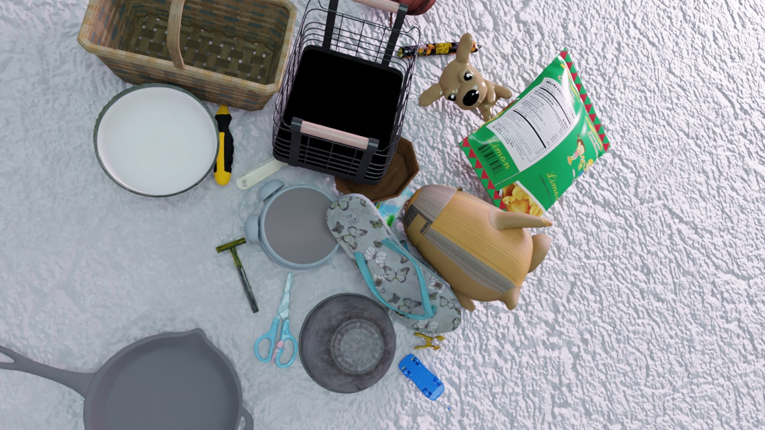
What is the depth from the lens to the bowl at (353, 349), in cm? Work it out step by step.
Edge pixels: (347, 293), (347, 393)
Actual span across the view: about 14.2 cm
Span in the image = 393 - 293 = 100 px
Focal length: about 550 px
Depth = focal length * actual span / span in the image = 550 * 14.2 / 100 = 78.1 cm
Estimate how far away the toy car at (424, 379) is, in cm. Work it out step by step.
Edge pixels: (403, 358), (440, 395)
Actual span across the view: about 8.0 cm
Span in the image = sqrt((440 - 403)^2 + (395 - 358)^2) = 52 px
Depth = focal length * actual span / span in the image = 550 * 8.0 / 52 = 84.6 cm
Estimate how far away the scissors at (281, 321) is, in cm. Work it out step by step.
Edge pixels: (293, 275), (255, 355)
Actual span across the view: about 12.6 cm
Span in the image = sqrt((293 - 255)^2 + (355 - 275)^2) = 89 px
Depth = focal length * actual span / span in the image = 550 * 12.6 / 89 = 77.9 cm
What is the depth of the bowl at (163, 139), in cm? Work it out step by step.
Edge pixels: (93, 139), (218, 139)
Actual span across the view: about 16.9 cm
Span in the image = 218 - 93 = 125 px
Depth = focal length * actual span / span in the image = 550 * 16.9 / 125 = 74.4 cm
